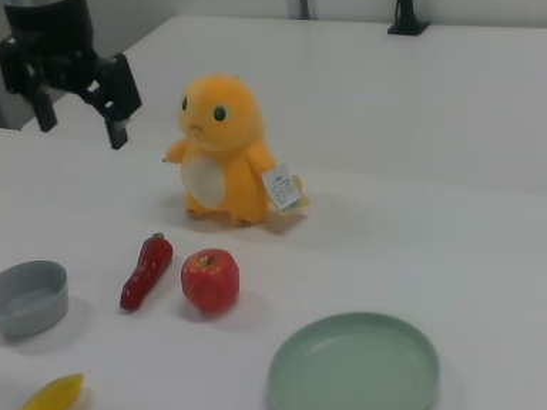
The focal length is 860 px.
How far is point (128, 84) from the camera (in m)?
0.843
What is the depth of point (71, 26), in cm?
80.3
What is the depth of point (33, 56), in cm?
81.3
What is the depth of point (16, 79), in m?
0.889
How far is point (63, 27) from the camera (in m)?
0.798
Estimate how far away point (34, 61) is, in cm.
85.8
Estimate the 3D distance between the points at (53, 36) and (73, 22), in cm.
2.3
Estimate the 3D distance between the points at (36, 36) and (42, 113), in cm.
13.1
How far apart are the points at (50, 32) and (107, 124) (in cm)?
11.3
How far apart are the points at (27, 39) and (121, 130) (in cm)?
13.0
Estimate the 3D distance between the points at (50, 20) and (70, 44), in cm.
3.1
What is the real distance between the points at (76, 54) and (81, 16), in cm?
3.8
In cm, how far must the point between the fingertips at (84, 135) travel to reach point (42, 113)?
5.0
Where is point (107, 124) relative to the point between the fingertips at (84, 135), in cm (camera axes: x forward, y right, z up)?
-4.6, 3.3, 0.8
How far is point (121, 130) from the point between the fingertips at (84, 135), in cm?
6.0
